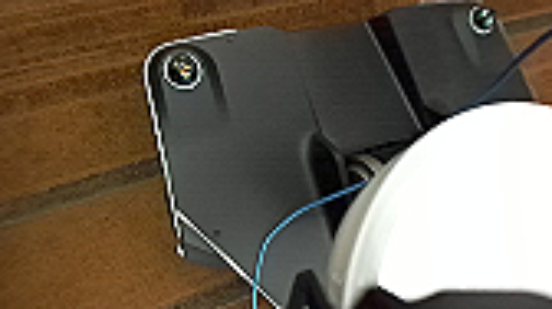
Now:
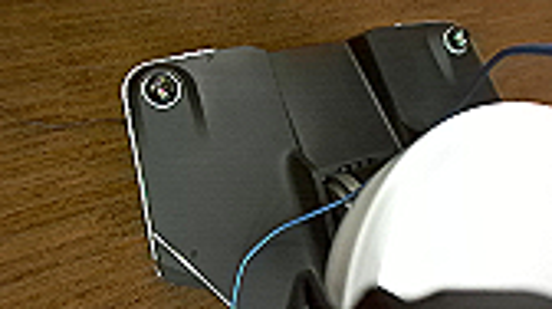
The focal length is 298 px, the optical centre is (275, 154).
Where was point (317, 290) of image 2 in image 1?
on the gripper
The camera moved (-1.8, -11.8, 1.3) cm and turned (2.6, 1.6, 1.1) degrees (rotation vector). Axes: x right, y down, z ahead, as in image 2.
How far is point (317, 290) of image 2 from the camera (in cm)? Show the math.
In image 1: it moves with the camera, so can't triangulate
Estimated depth ≈ 10.3 cm
